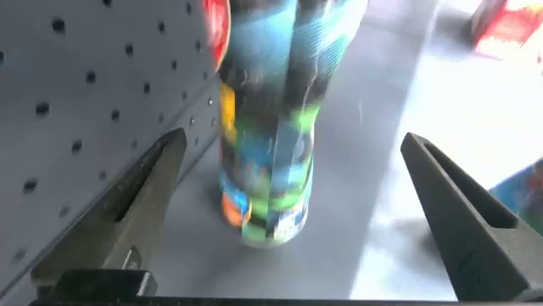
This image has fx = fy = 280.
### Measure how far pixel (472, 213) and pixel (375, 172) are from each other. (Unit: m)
roughly 0.158 m

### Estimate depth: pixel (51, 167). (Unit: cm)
roughly 12.7 cm

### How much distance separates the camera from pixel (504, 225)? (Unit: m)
roughly 0.079 m

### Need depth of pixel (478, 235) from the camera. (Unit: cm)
roughly 7.7 cm

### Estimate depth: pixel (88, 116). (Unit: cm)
roughly 13.4 cm

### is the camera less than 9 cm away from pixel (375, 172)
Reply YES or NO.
NO

